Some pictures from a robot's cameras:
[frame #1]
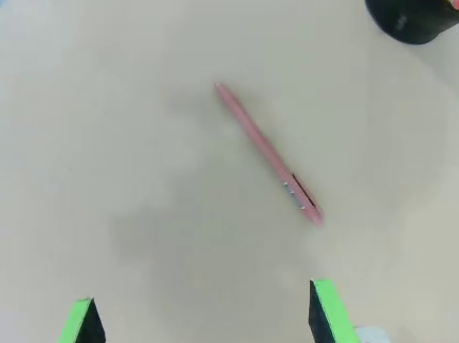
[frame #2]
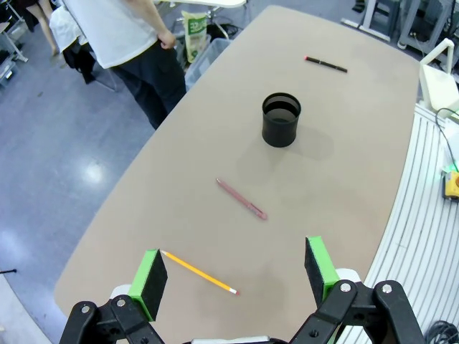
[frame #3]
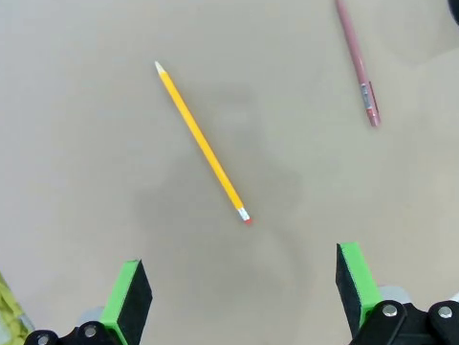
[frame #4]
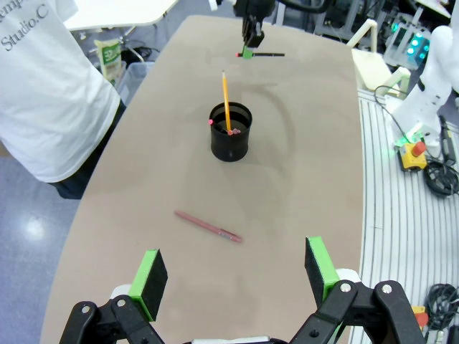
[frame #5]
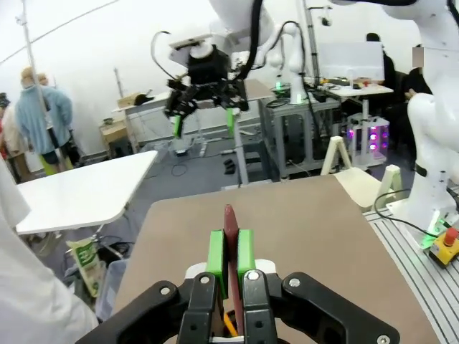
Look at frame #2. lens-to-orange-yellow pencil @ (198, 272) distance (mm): 504
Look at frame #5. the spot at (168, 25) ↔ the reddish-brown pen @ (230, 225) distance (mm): 3905
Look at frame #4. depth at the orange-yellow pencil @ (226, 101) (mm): 479
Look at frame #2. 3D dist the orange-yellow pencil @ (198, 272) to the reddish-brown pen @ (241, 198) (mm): 181
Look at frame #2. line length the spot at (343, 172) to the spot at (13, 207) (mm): 2545
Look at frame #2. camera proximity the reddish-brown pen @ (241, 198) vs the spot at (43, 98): reddish-brown pen @ (241, 198)
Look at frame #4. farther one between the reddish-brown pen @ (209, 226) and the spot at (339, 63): spot at (339, 63)
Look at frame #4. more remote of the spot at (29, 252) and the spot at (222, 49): spot at (29, 252)
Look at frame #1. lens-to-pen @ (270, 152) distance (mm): 305
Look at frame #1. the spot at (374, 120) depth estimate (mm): 307
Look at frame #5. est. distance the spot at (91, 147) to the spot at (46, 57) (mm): 1837
